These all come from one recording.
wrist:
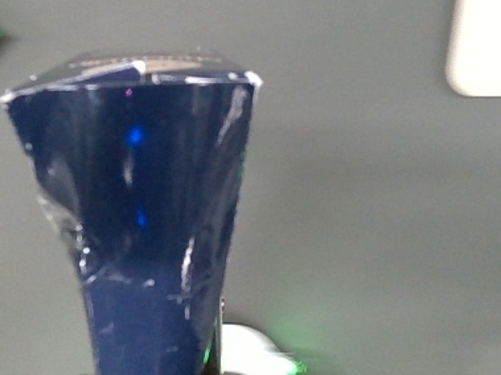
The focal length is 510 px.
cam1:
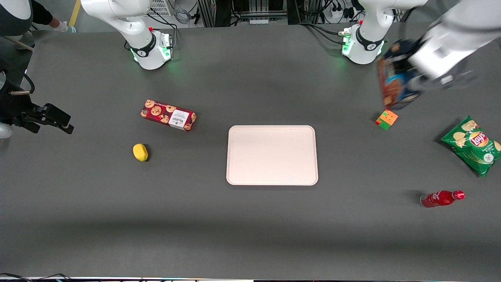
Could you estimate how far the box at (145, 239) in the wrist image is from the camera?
8.3 centimeters
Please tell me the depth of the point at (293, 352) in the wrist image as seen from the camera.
64.1 centimeters
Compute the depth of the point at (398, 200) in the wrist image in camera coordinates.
57.2 centimeters
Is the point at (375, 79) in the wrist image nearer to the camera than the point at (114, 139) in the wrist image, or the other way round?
the point at (114, 139) in the wrist image
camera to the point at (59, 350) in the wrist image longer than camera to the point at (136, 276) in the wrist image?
yes
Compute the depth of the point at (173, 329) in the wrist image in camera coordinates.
9.1 centimeters
